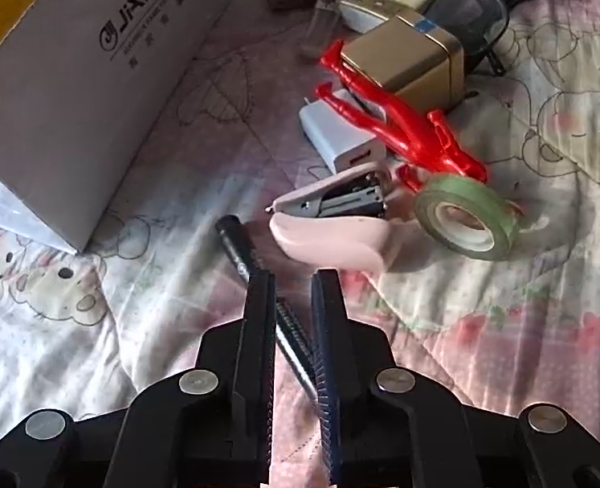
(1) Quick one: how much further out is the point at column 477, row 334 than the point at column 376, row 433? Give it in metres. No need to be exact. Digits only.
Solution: 0.13
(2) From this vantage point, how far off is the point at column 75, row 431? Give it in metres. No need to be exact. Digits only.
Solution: 0.07
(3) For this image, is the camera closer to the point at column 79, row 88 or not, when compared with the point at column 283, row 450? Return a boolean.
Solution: false
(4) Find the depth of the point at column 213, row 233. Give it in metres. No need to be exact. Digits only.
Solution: 0.26
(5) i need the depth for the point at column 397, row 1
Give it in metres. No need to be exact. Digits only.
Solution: 0.28
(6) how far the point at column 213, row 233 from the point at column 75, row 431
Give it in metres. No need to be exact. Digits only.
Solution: 0.19
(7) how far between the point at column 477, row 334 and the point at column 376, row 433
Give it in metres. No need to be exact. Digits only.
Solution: 0.14
